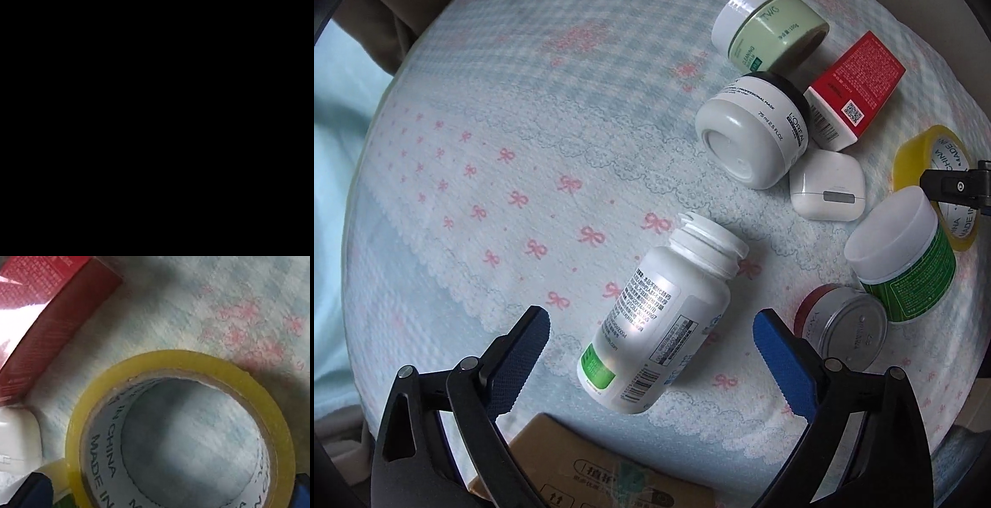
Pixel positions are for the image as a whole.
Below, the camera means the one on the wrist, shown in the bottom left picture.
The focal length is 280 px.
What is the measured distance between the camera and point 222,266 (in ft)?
0.481

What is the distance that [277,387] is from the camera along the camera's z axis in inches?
5.46

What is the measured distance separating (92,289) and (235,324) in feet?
0.262

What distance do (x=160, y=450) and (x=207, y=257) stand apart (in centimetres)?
11.6

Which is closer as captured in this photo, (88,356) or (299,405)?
(299,405)

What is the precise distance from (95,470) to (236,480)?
0.080 metres

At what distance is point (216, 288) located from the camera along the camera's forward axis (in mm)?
148

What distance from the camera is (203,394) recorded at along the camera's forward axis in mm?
149

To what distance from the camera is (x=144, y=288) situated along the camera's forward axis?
0.157 meters

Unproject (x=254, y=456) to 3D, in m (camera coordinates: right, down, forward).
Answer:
(0.056, 0.041, 0.144)

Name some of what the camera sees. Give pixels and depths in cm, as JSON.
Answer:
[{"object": "yellow tape roll", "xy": [181, 455], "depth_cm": 15.2}, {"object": "red box", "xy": [33, 311], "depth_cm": 12.0}]

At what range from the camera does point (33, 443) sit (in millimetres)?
162

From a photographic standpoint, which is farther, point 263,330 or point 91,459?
point 263,330

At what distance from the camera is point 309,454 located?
0.427 ft

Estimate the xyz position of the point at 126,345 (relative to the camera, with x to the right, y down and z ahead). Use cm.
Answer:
(-1.7, -2.1, 16.0)

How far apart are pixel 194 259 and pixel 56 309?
0.083 m

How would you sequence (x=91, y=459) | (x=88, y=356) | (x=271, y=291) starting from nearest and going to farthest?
(x=91, y=459)
(x=271, y=291)
(x=88, y=356)

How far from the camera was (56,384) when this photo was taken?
0.165 m
